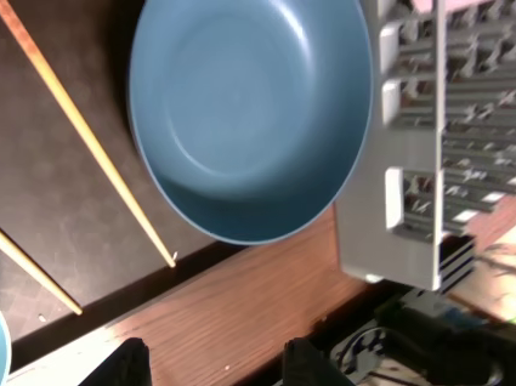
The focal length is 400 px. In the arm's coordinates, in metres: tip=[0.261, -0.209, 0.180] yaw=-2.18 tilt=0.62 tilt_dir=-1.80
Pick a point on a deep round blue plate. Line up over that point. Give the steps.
Deep round blue plate: pixel (251, 67)
Spot straight below the gripper: (47, 213)
Offset right in the image ≈ 0.153 m
Offset up in the image ≈ 0.097 m
Image right, in the arm's axes = (cos(yaw), sin(yaw)) = (cos(-2.18), sin(-2.18)) = (-0.572, -0.820)
Image up, in the arm's axes = (-sin(yaw), cos(yaw)) = (0.820, -0.572)
Move = offset right × image right + offset up × image up = 0.153 × (-0.572, -0.820) + 0.097 × (0.820, -0.572) = (-0.008, -0.181) m
New position = tip + move = (0.261, -0.209) + (-0.008, -0.181) = (0.253, -0.390) m
Length of the move = √((-0.008)² + (-0.181)²) = 0.181 m
Lined up before the move (within 0.02 m)? 0.181 ≥ 0.02, so no
